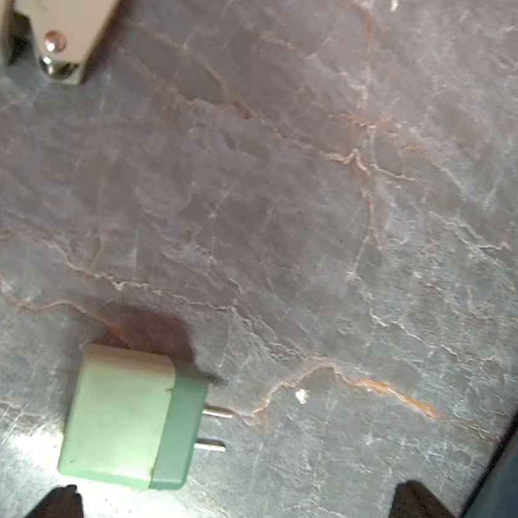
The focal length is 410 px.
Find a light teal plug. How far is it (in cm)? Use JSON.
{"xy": [132, 427], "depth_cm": 14.4}
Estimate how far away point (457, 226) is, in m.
0.221
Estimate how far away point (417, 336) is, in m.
0.215
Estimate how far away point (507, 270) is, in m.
0.233
